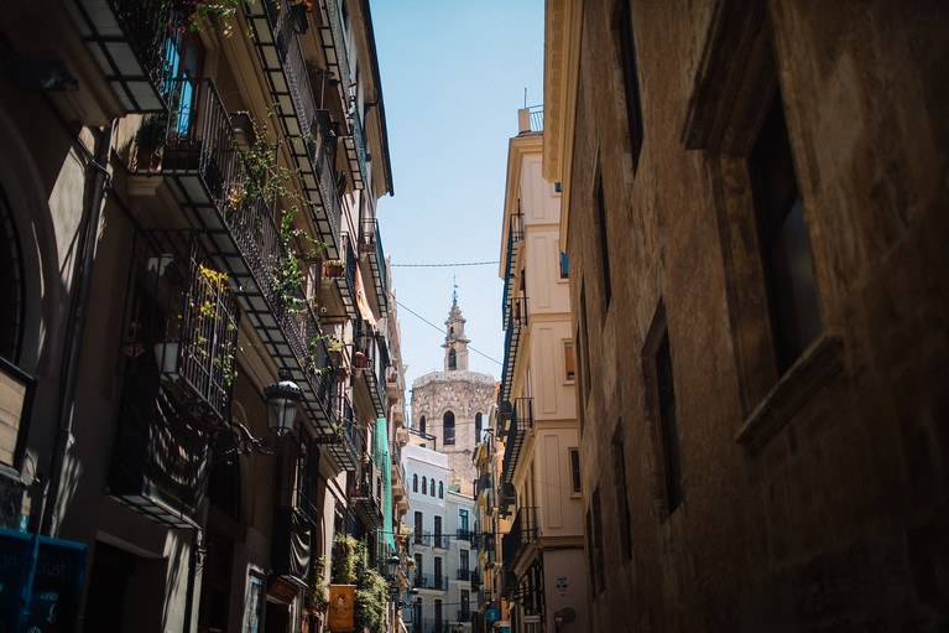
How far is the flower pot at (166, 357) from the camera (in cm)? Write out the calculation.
Edges: (168, 342), (168, 376)
Actual size ≈ 33.2 cm
Size in the image = 376 − 342 = 34 px
Focal length ≈ 850 px
Depth = focal length × actual size ÷ size in the image = 850 × 33.2 ÷ 34 = 830.0 cm
